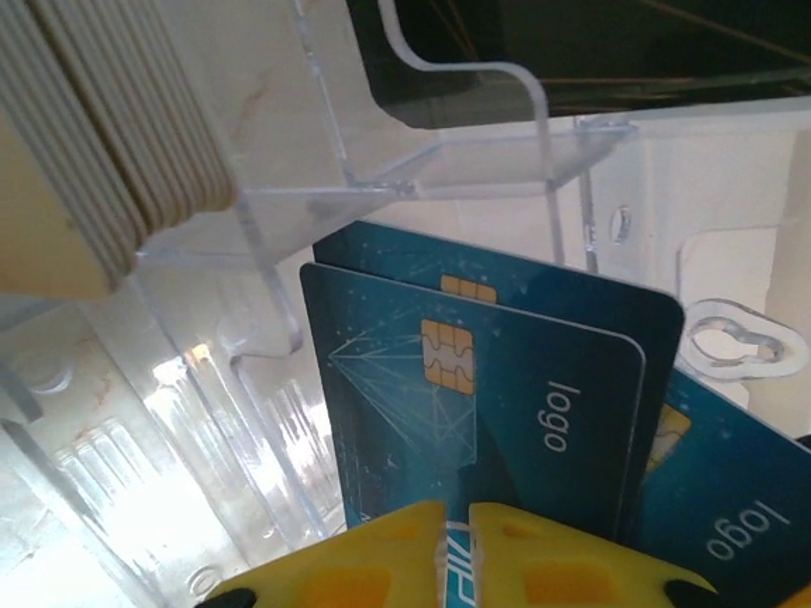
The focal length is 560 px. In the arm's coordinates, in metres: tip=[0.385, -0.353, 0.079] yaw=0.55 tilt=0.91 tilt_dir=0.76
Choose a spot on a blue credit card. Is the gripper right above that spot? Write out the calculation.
Blue credit card: at (380, 407)
Going straight down, the gripper lands at: (266, 430)
Gap right in the picture ≈ -0.007 m, after correcting for the viewing angle (in raw pixels, the point is right of the landing spot)
Gap up in the picture ≈ 0.022 m
Picture right, in the arm's axes = (cos(yaw), sin(yaw)) = (cos(0.55), sin(0.55)) = (0.853, 0.523)
Picture up, in the arm's axes = (-sin(yaw), cos(yaw)) = (-0.523, 0.853)
Move = gap right × picture right + gap up × picture up = -0.007 × (0.853, 0.523) + 0.022 × (-0.523, 0.853) = (-0.017, 0.015) m
New position = tip + move = (0.385, -0.353) + (-0.017, 0.015) = (0.368, -0.338) m
Length of the move = √((-0.017)² + 0.015²) = 0.023 m
Lined up (within 0.02 m)? 0.023 ≥ 0.02, so no
